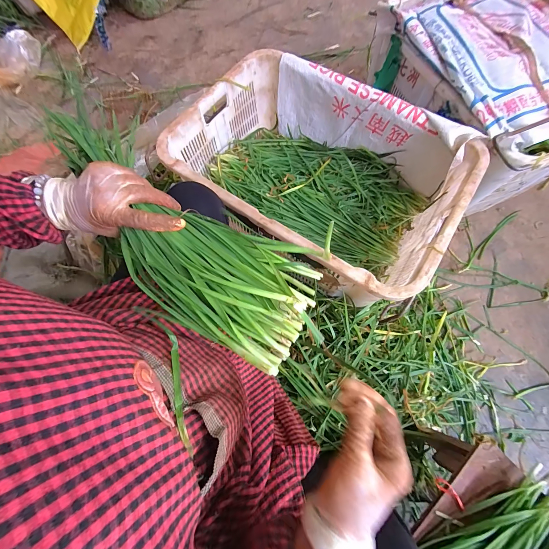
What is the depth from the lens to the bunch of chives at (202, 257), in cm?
32.1
